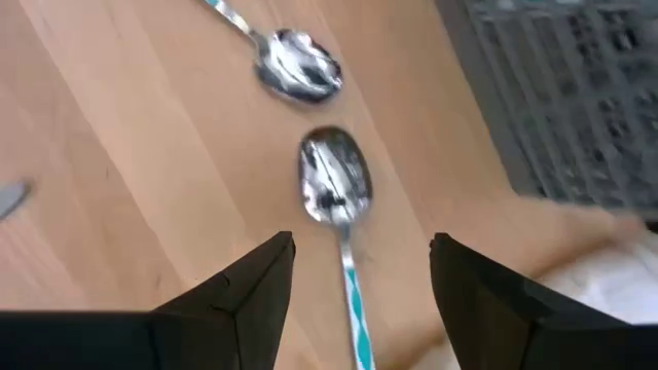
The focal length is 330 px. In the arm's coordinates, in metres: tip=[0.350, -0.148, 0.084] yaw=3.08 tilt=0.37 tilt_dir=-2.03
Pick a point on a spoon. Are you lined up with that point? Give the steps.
Spoon: at (334, 175)
Spot straight below the gripper: (326, 215)
Gap right in the picture ~ 0.005 m
Gap up in the picture ~ 0.023 m
Picture right, in the arm's axes = (cos(yaw), sin(yaw)) = (cos(3.08), sin(3.08)) = (-0.998, 0.062)
Picture up, in the arm's axes = (-sin(yaw), cos(yaw)) = (-0.062, -0.998)
Move = gap right * picture right + gap up * picture up = 0.005 * (-0.998, 0.062) + 0.023 * (-0.062, -0.998) = (-0.006, -0.023) m
Target = tip + move = (0.350, -0.148) + (-0.006, -0.023) = (0.344, -0.171) m
Distance to move = sqrt((-0.006)**2 + (-0.023)**2) = 0.024 m
Lined up (within 0.02 m)? 0.024 >= 0.02, so no
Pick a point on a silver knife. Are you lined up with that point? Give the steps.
Silver knife: at (14, 190)
Spot straight below the gripper: (326, 215)
Gap right in the picture ~ -0.164 m
Gap up in the picture ~ 0.015 m
Picture right, in the arm's axes = (cos(yaw), sin(yaw)) = (cos(3.08), sin(3.08)) = (-0.998, 0.062)
Picture up, in the arm's axes = (-sin(yaw), cos(yaw)) = (-0.062, -0.998)
Move = gap right * picture right + gap up * picture up = -0.164 * (-0.998, 0.062) + 0.015 * (-0.062, -0.998) = (0.163, -0.025) m
Target = tip + move = (0.350, -0.148) + (0.163, -0.025) = (0.513, -0.173) m
Distance to move = sqrt(0.163**2 + (-0.025)**2) = 0.165 m
Lined up (within 0.02 m)? 0.165 >= 0.02, so no
